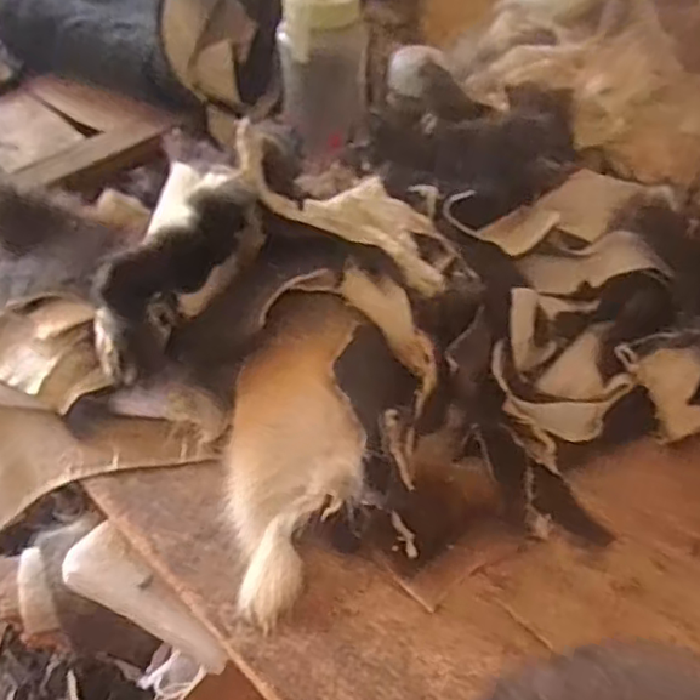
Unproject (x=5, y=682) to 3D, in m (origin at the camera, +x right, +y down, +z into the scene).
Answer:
(-0.607, 0.590, 1.311)

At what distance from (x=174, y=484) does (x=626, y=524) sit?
324mm

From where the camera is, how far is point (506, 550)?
0.493 metres

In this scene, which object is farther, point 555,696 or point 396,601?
point 396,601

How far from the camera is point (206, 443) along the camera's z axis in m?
0.549

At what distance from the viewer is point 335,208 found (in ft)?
1.916

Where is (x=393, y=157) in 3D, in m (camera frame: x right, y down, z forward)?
(0.038, -0.159, 0.655)

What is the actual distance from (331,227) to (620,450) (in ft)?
0.894

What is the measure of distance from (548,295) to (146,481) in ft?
1.128

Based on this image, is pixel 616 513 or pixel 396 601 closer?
pixel 396 601

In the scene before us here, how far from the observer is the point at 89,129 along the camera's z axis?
0.839 m

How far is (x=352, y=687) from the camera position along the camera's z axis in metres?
0.429

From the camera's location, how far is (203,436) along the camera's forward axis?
0.550 m

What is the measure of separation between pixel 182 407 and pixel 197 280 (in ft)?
0.317

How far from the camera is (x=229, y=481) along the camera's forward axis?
0.515 m

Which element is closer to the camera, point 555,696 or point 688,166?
point 555,696

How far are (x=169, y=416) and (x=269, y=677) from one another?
8.48 inches

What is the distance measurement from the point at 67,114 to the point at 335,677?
682 mm

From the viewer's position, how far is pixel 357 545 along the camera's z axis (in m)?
0.491

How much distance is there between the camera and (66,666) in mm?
1300

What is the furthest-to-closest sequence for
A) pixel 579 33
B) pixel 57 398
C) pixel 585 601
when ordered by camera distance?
pixel 579 33 > pixel 57 398 > pixel 585 601

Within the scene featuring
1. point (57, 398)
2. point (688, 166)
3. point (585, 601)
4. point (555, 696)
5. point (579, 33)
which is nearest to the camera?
point (555, 696)

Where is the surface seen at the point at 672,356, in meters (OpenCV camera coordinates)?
(0.242, 0.006, 0.555)
